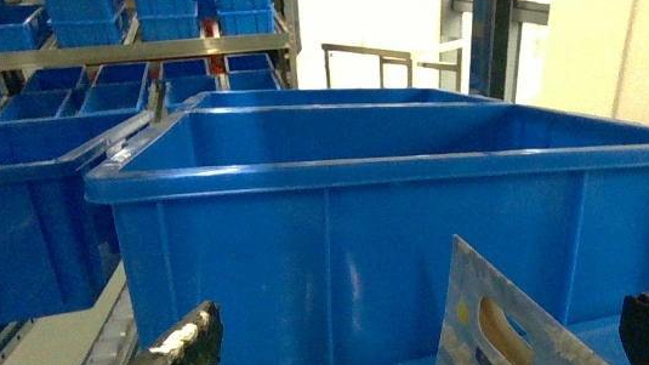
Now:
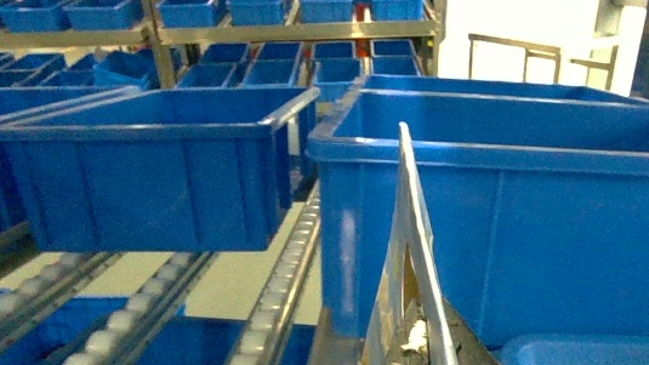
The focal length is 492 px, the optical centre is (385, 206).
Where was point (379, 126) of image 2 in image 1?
[215, 149]
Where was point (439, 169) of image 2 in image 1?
[259, 195]
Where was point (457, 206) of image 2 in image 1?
[284, 234]
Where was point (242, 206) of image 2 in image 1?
[53, 259]
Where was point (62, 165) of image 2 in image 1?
out of view
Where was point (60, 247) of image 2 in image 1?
out of view
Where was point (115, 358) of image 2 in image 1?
out of view
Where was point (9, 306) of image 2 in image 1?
out of view
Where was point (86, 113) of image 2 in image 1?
out of view
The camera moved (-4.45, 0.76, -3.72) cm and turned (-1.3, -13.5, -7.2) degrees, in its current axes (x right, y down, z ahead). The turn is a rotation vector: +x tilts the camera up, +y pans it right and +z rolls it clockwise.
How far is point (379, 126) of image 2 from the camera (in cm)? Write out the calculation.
In image 1: (215, 149)
Lens distortion: small
With the camera's turn undone = (215, 149) rotated by (1.3, 13.5, 7.2) degrees = (345, 128)
Shift in x = 345 - 379 = -34 px
Pixels from centre = 345 - 385 = -40 px
Depth = (focal length * move right - pixels from centre * move ahead) / shift = (492 * (-4.45) - (-40) * (-3.72)) / (-34) = (-2189.4 - 148.8) / (-34) = -2338.2 / (-34) = 68.8 cm
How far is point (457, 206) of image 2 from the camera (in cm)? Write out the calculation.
In image 1: (284, 234)
Lens distortion: small
With the camera's turn undone = (284, 234) rotated by (1.3, 13.5, 7.2) degrees = (399, 217)
Shift in x = 399 - 457 = -58 px
Pixels from centre = 399 - 385 = 14 px
Depth = (focal length * move right - pixels from centre * move ahead) / shift = (492 * (-4.45) - 14 * (-3.72)) / (-58) = (-2189.4 - (-52.08)) / (-58) = -2137.32 / (-58) = 36.9 cm
